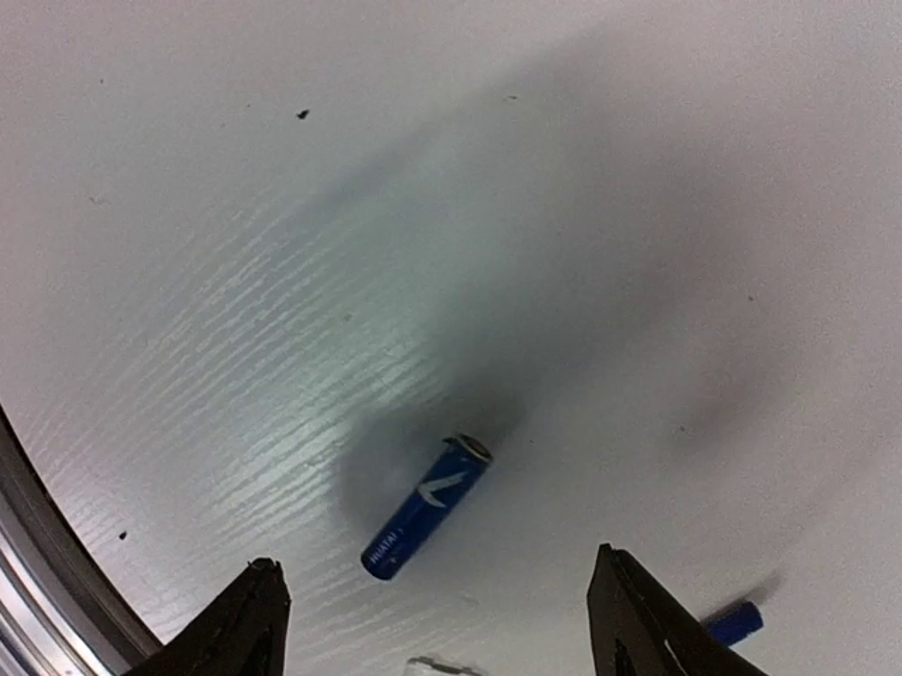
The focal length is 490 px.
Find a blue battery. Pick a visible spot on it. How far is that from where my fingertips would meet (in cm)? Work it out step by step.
Where the fingertips would meet: pixel (437, 585), depth ≈ 9.3 cm
Blue battery: pixel (427, 509), depth ≈ 10.8 cm
Forward = object depth - fingertip depth = 10.8 - 9.3 = 1.5 cm
Right of the fingertips ≈ -0.2 cm
Down from the fingertips ≈ -1.2 cm
Total distance = √(forward² + right² + down²) = √(1.5² + (-0.2)² + (-1.2)²) = 1.9 cm
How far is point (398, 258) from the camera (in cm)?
11.1
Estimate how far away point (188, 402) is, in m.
0.117
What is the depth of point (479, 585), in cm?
11.8
